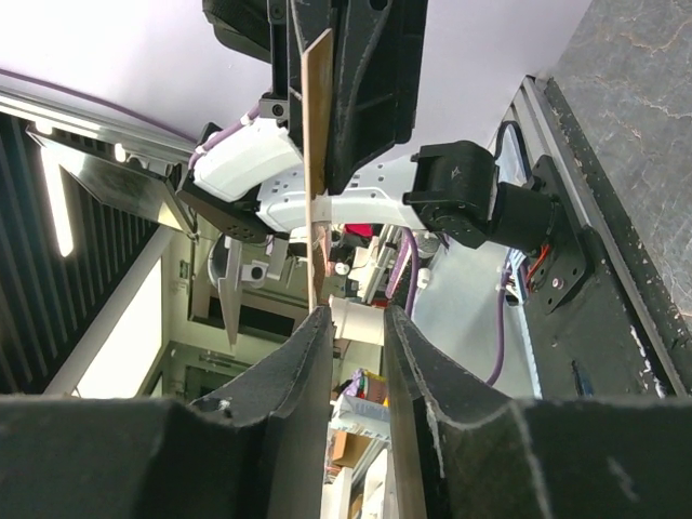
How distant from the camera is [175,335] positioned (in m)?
4.560

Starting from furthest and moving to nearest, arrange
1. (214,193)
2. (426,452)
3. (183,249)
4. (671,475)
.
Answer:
(183,249) > (214,193) > (426,452) > (671,475)

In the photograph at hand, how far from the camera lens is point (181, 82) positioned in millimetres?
754

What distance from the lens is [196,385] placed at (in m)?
4.607

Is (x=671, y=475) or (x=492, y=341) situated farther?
(x=492, y=341)

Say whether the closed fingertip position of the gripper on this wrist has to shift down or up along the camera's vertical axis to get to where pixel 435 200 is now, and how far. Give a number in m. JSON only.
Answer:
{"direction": "up", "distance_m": 0.072}

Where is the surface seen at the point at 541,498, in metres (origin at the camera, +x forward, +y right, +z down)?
(0.030, 0.013, 0.016)

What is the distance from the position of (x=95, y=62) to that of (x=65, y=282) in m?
3.682

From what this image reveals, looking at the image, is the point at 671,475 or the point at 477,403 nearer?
the point at 671,475

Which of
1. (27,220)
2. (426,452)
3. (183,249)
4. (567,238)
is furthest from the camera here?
(183,249)

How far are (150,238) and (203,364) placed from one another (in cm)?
132.8

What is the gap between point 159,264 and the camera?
4.436 metres

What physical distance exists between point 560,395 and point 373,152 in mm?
282

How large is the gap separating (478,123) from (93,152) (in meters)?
0.614

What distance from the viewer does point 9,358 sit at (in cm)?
353.1

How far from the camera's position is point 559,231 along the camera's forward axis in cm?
44.6

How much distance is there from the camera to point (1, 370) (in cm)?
351.5

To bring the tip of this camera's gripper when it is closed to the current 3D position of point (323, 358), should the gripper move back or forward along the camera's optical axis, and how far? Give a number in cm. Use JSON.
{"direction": "back", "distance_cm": 4.4}

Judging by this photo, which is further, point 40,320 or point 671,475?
point 40,320

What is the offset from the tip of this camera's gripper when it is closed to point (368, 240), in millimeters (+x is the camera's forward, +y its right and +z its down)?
(1318, 67, -77)

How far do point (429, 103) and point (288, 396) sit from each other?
72.1 centimetres

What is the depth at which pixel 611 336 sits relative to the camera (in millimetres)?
342

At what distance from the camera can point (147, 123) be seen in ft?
2.672

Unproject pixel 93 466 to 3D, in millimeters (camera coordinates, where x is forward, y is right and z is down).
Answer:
(32, -17, 14)

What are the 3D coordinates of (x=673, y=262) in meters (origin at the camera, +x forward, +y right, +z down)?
(0.305, 0.221, 0.002)

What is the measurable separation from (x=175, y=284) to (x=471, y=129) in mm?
4175

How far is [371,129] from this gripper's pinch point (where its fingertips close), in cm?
10.4
